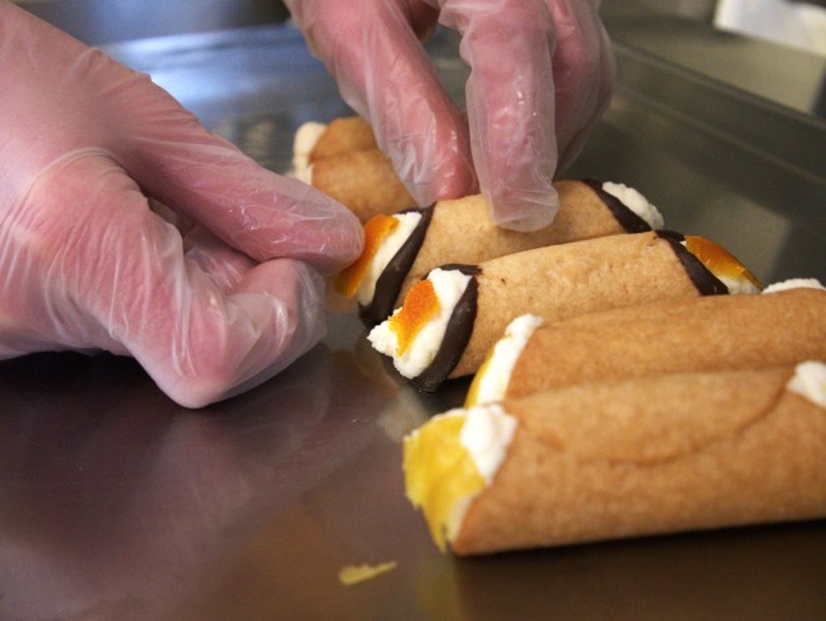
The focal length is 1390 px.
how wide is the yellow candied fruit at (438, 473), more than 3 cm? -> No
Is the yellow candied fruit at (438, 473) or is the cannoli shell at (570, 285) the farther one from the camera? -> The cannoli shell
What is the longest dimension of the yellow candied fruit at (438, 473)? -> Roughly 2.3 cm
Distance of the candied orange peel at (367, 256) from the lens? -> Roughly 30.8 cm
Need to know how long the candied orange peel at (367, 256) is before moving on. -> Roughly 2.0 cm
